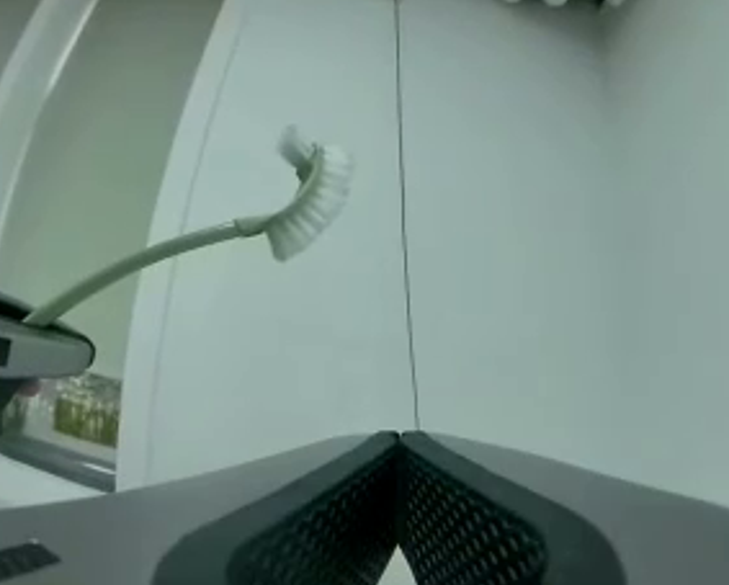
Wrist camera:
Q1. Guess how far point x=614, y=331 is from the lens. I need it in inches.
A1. about 44.6 inches

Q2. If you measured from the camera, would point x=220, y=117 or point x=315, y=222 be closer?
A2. point x=315, y=222

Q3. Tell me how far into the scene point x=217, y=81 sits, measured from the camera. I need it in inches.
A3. about 43.9 inches

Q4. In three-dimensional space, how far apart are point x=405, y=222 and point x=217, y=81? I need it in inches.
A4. about 30.0 inches

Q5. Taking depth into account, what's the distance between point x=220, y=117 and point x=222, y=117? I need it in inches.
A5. about 0.3 inches

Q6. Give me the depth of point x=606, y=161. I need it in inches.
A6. about 46.4 inches

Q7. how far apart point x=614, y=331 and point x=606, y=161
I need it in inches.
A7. about 23.9 inches

